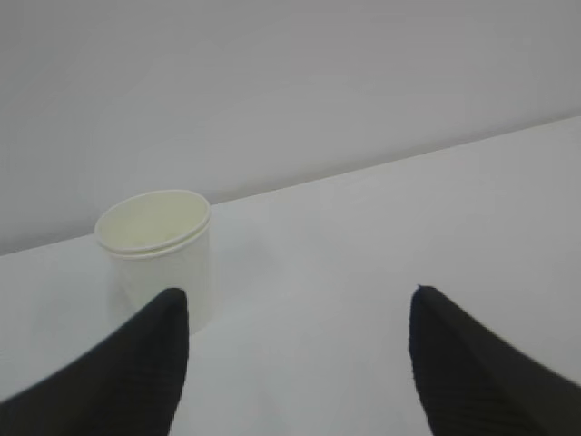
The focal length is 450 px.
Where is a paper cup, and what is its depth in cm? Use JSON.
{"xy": [146, 247], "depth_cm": 25.1}
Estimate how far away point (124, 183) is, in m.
0.426
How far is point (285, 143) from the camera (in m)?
0.469
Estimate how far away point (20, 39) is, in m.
0.339
